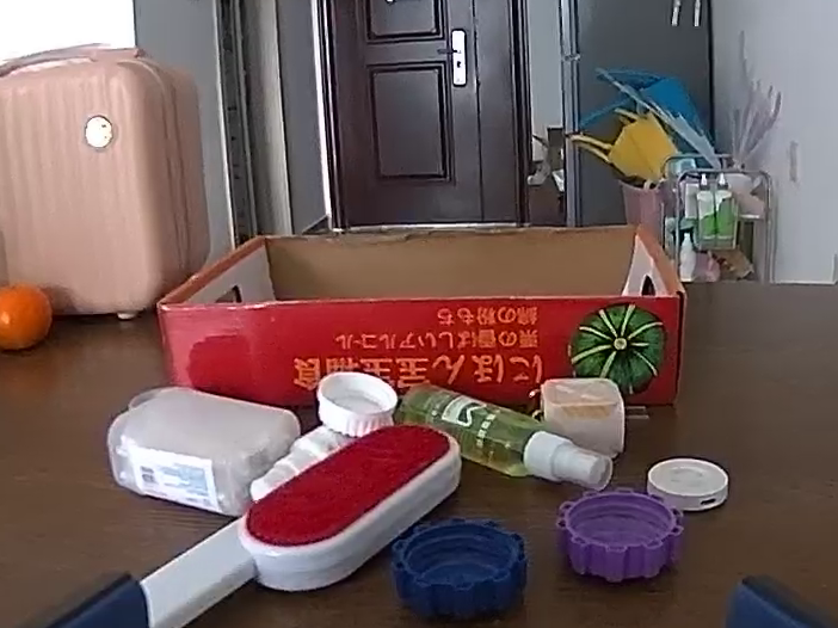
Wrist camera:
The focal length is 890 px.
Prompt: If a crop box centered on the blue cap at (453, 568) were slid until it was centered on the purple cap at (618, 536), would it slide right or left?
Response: Right.

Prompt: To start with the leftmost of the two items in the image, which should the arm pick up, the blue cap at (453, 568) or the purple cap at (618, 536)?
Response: The blue cap.

